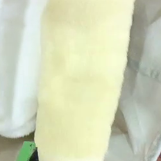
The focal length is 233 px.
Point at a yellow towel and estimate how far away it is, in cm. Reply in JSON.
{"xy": [88, 61], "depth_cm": 18.3}
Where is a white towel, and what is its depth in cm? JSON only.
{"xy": [17, 99], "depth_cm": 21.5}
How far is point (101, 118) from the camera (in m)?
0.205
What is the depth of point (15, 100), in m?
0.213
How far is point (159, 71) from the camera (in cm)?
29.7
